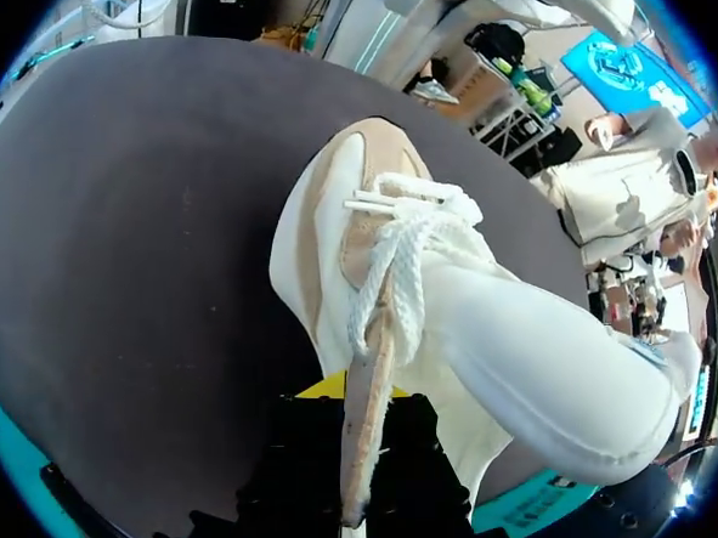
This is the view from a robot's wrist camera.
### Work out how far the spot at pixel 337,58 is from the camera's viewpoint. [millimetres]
559 mm

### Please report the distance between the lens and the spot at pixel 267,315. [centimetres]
19.0 cm

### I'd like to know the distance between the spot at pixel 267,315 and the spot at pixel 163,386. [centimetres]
10.7 cm

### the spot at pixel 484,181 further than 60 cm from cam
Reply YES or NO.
NO

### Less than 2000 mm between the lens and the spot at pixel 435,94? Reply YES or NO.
YES

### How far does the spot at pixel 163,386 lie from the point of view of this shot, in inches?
5.4 in

